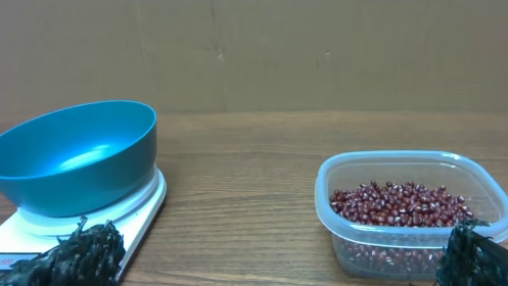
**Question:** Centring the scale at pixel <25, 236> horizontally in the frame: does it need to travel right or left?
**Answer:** Right.

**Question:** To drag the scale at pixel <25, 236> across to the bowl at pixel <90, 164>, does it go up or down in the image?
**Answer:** Up.

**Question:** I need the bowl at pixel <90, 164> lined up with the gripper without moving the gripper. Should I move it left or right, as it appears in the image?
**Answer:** Right.

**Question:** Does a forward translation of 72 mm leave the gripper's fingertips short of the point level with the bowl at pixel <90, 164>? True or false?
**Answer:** True.

